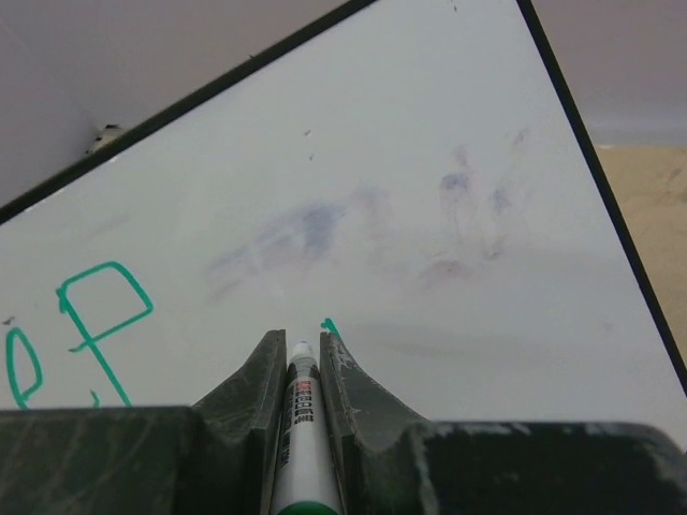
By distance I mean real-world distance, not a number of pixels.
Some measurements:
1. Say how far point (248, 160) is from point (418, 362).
0.116 m
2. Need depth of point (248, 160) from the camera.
0.189 m
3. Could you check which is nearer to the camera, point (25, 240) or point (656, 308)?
Point (25, 240)
